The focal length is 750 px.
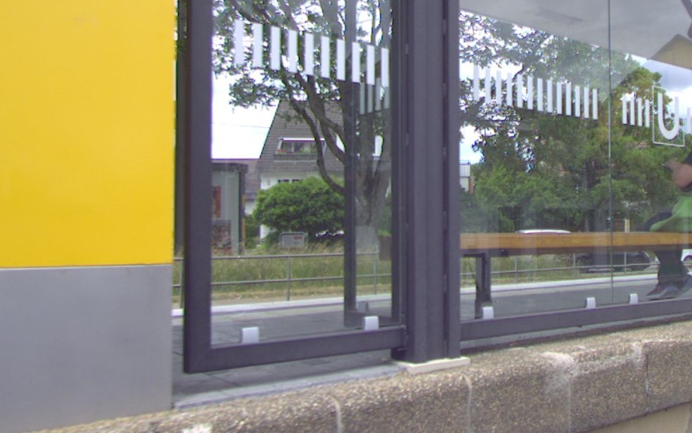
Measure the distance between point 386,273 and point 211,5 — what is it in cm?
1628

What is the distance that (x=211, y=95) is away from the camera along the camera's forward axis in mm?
2559

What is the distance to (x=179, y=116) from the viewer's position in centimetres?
245

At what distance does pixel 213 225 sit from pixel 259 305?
2.53 meters

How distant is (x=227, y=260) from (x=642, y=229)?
273cm

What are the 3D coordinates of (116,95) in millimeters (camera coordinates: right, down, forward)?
(-691, -354, 2356)

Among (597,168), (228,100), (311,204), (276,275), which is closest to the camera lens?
(228,100)

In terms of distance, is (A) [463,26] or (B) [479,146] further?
(B) [479,146]

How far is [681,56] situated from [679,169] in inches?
147

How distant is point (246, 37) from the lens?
2645 millimetres

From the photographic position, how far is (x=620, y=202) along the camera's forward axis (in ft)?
12.3

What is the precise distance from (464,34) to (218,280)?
1.45m

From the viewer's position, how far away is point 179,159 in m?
2.45

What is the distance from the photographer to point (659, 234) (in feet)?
13.9

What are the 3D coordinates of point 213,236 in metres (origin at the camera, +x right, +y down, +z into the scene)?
(-0.43, 0.06, 2.54)

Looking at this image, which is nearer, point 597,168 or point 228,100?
point 228,100

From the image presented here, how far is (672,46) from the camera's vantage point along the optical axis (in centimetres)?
744

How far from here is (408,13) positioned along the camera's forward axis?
3.09 metres

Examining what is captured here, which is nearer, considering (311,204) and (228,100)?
(228,100)

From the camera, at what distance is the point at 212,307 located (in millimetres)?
5178

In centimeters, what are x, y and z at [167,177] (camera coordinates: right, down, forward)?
(-56, -12, 244)

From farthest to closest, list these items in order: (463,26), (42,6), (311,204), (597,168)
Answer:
(597,168) > (311,204) > (463,26) > (42,6)

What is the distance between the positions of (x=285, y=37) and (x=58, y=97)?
84cm
